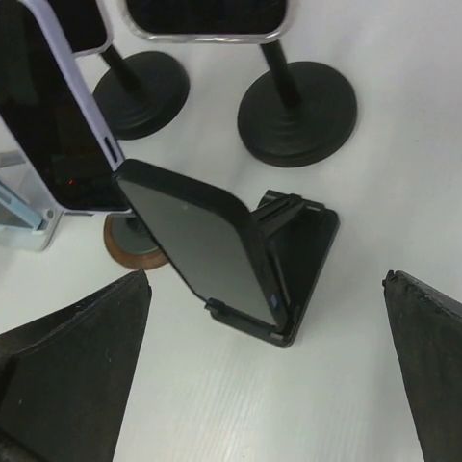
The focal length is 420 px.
- If the gripper pushed the phone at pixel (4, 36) sideways away from itself, which way would the phone slide, right or left, from the camera's view?
- left
- Swinging the camera left or right would put the brown round-base stand at pixel (135, 250) farther from the centre of view. Which is it?
- right
- Which way should the camera turn, right or left, for the brown round-base stand at pixel (135, 250) to leave the frame before whatever is at the centre of the current view does?
- right
- If the wrist turned the camera toward the phone, would it be turning left or right?
- left
